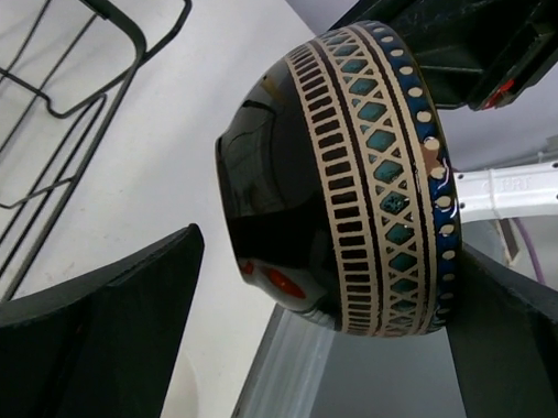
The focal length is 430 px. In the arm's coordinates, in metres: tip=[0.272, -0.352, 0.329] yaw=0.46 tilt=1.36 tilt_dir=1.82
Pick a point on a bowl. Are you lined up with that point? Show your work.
Bowl: pixel (347, 186)
Spot straight below the gripper: (62, 308)
Offset right in the picture ≈ -0.024 m (as if seen from straight overhead; perspective puts the point's pixel right of the landing spot)
Offset up in the picture ≈ 0.001 m
Picture right, in the arm's axes = (cos(yaw), sin(yaw)) = (cos(0.46), sin(0.46)) = (0.896, 0.444)
Picture up, in the arm's axes = (-sin(yaw), cos(yaw)) = (-0.444, 0.896)
Move = offset right * picture right + offset up * picture up = -0.024 * (0.896, 0.444) + 0.001 * (-0.444, 0.896) = (-0.022, -0.010) m
New position = tip + move = (0.272, -0.352) + (-0.022, -0.010) = (0.250, -0.362) m
Length of the move = sqrt((-0.022)^2 + (-0.010)^2) = 0.024 m
Lined up (within 0.02 m)? 0.024 >= 0.02, so no
